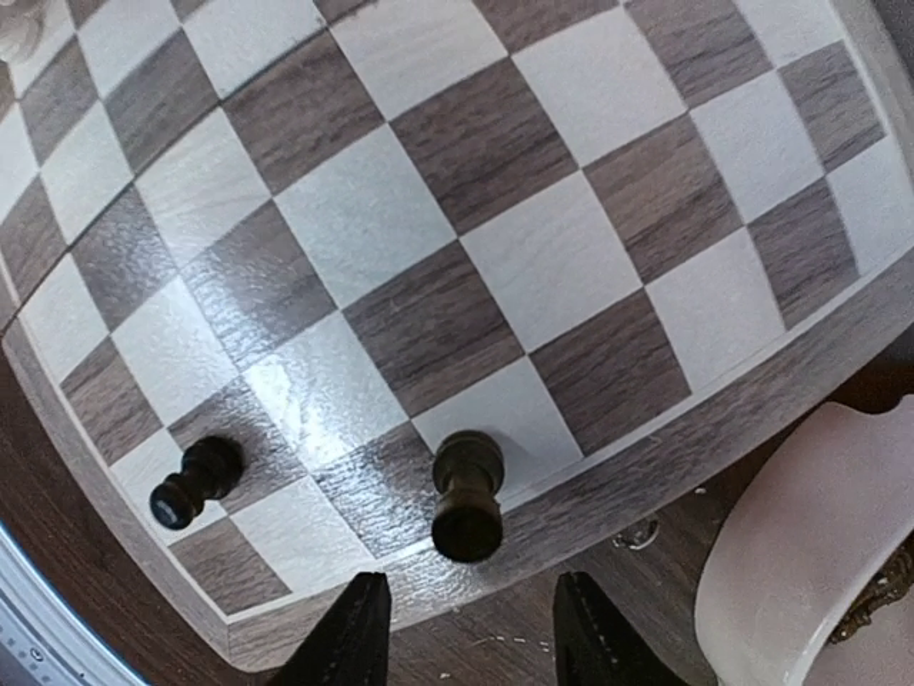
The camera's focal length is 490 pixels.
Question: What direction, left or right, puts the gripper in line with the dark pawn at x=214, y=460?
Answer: left

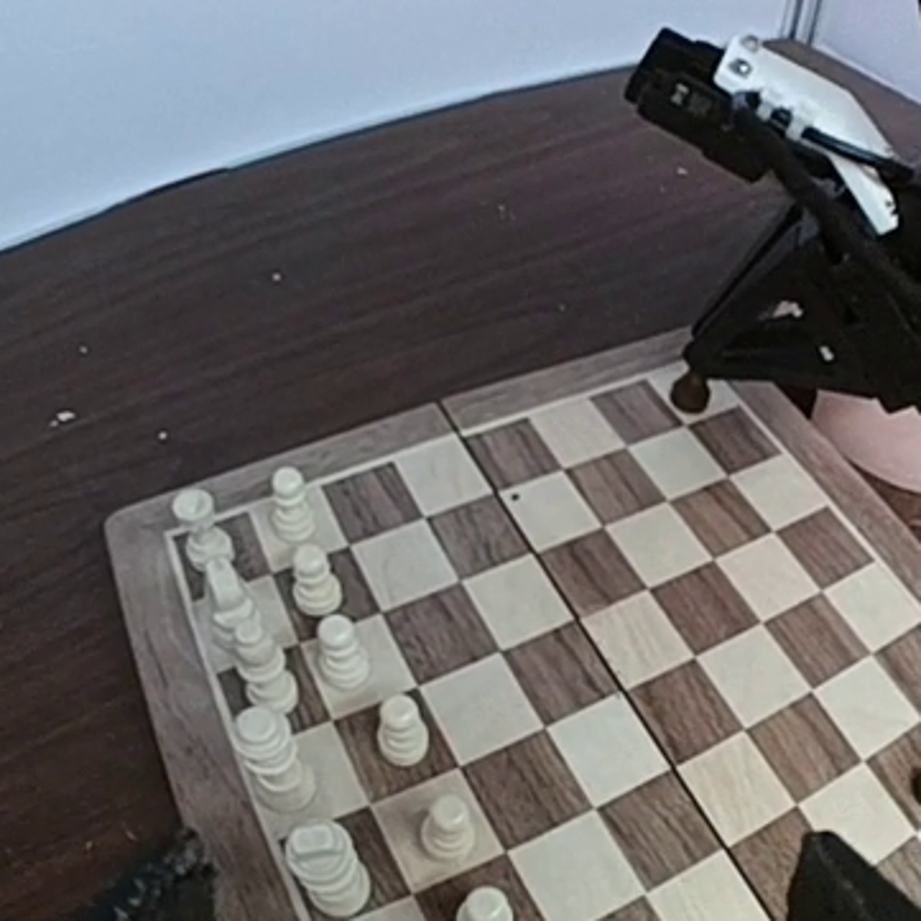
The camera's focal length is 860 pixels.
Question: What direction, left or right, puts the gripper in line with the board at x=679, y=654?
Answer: right

